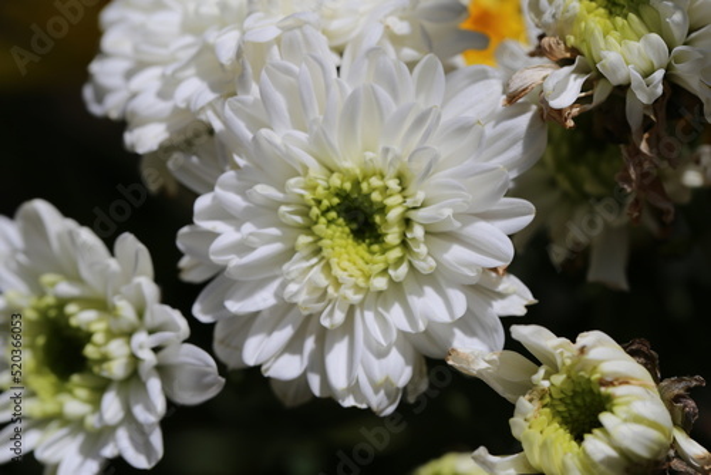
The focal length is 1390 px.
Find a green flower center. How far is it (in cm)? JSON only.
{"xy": [71, 356], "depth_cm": 22.0}
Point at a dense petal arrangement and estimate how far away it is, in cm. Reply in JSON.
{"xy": [363, 225], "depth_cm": 21.0}
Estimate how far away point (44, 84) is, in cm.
27.9
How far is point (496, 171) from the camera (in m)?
0.193
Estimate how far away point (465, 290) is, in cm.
20.1
